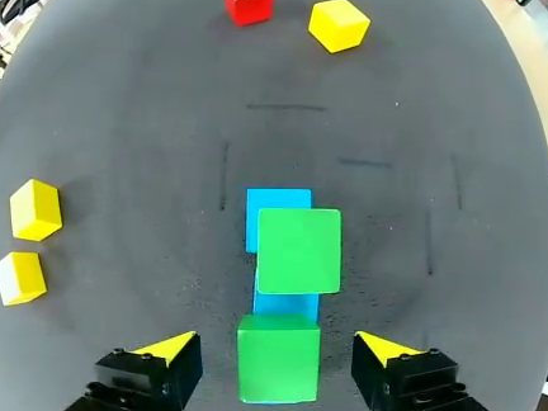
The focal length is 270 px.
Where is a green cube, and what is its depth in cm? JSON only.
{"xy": [298, 240], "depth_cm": 9.4}
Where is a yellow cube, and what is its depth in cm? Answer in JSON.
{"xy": [338, 24], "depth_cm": 13.5}
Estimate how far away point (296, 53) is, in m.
0.161
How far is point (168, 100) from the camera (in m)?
0.152
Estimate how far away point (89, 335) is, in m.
0.138
